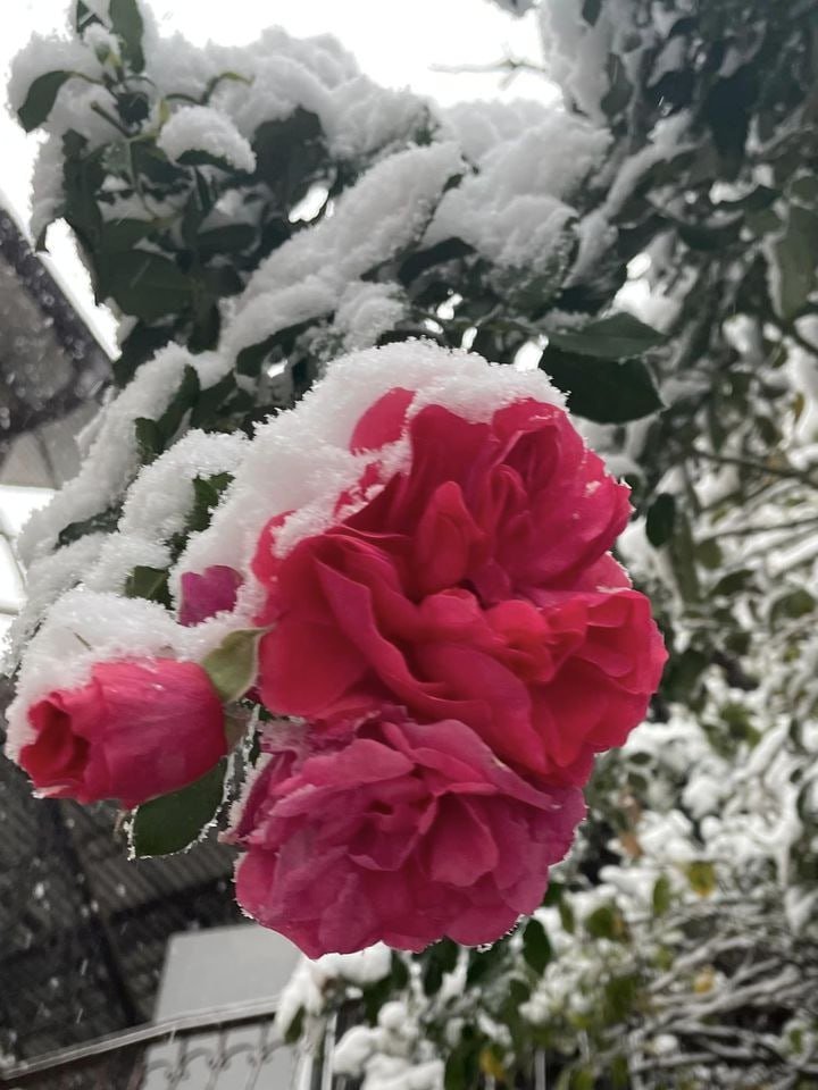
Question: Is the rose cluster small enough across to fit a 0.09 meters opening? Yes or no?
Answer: No.

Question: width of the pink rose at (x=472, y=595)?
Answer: 0.098 meters.

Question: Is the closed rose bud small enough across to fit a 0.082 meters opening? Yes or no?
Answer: Yes.

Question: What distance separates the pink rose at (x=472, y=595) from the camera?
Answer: 0.298 meters.

